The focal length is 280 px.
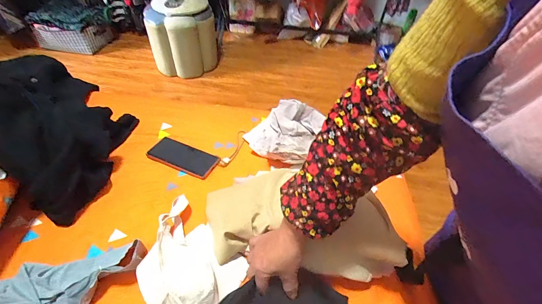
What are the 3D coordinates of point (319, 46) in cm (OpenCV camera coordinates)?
(35.6, -78.3, 207.2)

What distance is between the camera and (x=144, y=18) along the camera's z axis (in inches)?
58.22

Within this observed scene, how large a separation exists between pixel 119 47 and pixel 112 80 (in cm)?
33.8

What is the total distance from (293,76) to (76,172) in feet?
4.736

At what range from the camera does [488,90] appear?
0.187m

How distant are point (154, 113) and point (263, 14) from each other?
1458 millimetres

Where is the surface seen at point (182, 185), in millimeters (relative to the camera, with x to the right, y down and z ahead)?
(-190, 72, 604)

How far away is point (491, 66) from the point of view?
0.593ft

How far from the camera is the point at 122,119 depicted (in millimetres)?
709

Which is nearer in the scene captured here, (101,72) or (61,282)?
(61,282)

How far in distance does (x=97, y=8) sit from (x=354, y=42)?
1.743 metres

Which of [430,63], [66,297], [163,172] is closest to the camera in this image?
[430,63]

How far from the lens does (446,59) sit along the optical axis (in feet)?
0.740

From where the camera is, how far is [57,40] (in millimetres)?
1718

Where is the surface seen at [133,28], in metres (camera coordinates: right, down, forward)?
(-0.939, -0.840, 1.912)

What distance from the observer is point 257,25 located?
1995mm

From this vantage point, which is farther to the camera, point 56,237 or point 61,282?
point 56,237

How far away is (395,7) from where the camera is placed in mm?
1697

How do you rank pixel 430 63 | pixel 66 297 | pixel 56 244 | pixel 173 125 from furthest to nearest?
pixel 173 125, pixel 56 244, pixel 66 297, pixel 430 63

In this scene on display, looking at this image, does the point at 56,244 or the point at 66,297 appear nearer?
the point at 66,297

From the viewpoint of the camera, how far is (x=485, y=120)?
7.55 inches

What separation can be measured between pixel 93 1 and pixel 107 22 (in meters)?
0.133

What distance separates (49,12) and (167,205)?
1.787 m
